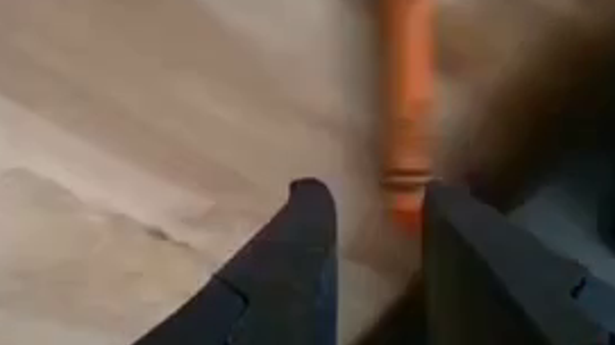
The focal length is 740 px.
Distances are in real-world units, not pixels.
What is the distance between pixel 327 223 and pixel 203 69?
5.6cm

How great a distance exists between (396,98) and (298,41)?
24 millimetres

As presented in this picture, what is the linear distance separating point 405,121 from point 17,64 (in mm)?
74

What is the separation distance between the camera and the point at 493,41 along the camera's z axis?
0.501ft

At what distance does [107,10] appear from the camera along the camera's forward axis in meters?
0.12

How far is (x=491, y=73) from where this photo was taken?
6.21 inches

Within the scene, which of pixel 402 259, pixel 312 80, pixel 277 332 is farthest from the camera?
pixel 402 259

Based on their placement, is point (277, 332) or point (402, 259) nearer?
point (277, 332)

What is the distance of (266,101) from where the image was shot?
0.470 ft

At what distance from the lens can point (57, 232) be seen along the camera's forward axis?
0.482 feet

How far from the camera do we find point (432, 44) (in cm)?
14.8

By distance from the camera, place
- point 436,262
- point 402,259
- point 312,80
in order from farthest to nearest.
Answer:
point 402,259
point 312,80
point 436,262

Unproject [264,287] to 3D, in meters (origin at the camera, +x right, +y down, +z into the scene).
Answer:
(-0.004, 0.011, 0.073)

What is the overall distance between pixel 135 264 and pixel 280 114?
4.5cm

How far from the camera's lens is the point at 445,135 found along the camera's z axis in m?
0.16

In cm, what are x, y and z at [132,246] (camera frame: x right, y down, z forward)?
(-3.6, 1.5, 15.5)

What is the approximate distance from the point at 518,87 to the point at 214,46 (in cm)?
7.1

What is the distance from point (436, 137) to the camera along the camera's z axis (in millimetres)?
164

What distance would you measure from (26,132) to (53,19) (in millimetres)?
23

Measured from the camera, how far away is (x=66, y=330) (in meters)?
0.16

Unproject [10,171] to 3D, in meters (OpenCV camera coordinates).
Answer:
(-0.054, 0.000, 0.135)

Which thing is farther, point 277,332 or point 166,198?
point 166,198
